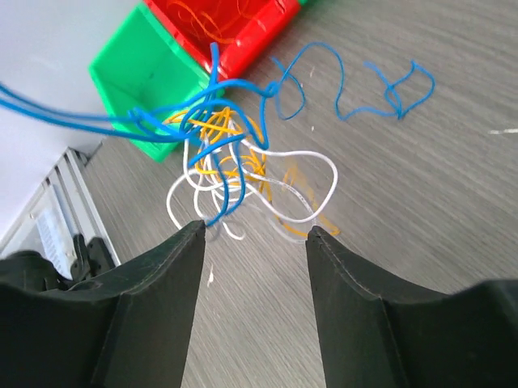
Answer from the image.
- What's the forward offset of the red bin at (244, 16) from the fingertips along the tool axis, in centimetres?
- 35.6 centimetres
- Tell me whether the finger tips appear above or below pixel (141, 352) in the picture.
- Above
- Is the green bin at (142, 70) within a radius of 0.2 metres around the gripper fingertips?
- Nope
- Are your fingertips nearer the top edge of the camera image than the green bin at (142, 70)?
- Nope
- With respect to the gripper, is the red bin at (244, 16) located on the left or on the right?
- Left
